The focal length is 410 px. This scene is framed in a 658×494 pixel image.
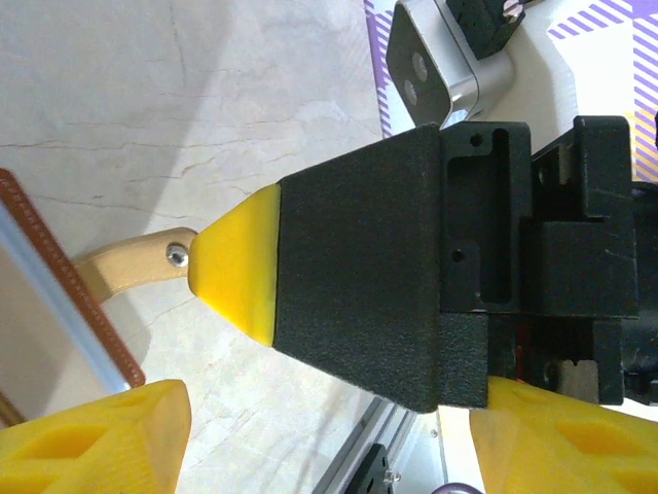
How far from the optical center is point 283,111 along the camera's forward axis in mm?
297

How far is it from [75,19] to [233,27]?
10.8 centimetres

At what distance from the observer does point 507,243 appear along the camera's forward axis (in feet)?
0.286

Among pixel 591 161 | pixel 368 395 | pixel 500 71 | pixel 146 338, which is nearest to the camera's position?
pixel 591 161

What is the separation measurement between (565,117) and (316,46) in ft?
0.917

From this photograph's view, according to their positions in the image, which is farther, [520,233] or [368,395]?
[368,395]

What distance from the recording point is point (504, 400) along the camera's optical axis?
77 mm

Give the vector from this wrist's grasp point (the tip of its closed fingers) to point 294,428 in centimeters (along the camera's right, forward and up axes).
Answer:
(-2.1, 19.6, -9.4)

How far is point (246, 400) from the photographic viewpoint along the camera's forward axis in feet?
0.807

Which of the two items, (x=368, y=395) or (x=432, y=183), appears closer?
(x=432, y=183)

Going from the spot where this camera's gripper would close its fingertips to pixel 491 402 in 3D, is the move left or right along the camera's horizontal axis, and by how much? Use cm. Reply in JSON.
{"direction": "right", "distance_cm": 3.3}

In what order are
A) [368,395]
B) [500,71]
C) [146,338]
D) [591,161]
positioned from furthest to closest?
[368,395]
[146,338]
[500,71]
[591,161]

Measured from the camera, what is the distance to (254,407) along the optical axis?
0.252 meters

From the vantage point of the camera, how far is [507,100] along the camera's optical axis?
12.9 centimetres

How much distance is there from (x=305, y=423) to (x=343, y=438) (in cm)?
7.0

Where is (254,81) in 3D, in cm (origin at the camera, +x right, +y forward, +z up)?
(-4.6, 26.9, 11.1)

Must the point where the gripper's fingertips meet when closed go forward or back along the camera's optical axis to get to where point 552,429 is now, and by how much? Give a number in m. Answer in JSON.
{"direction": "back", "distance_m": 0.025}

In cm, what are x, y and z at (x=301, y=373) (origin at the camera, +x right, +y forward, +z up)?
(-1.6, 30.0, -9.3)

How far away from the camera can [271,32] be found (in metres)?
0.291

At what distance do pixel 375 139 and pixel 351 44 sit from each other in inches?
3.98

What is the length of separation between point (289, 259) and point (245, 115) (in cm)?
19.9

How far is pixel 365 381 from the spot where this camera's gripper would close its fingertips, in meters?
0.017

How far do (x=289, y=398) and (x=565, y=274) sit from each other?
0.786 feet

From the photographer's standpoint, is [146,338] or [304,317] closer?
[304,317]

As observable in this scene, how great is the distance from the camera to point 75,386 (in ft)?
0.522

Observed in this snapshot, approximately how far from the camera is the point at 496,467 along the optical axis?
0.081 m

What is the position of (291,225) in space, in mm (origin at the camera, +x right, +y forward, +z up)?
(-7, 87, 5)
